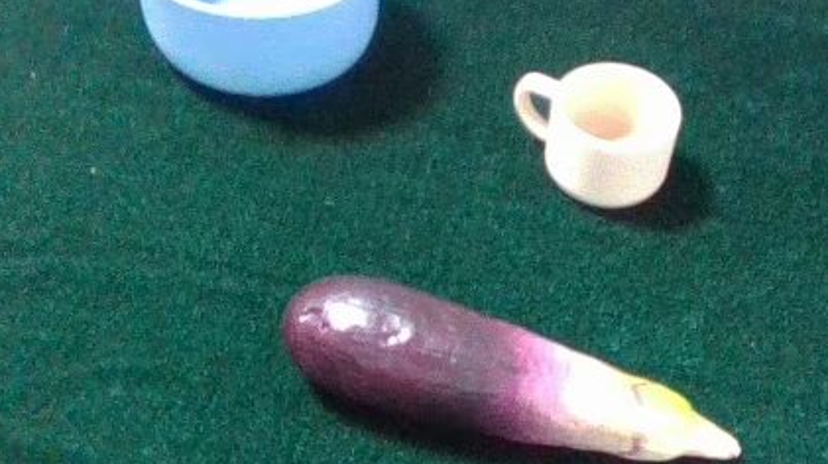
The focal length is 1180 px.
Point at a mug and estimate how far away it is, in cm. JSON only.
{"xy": [610, 128], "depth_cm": 53.8}
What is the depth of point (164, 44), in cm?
55.0
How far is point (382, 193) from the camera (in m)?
0.524
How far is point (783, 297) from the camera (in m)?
0.506
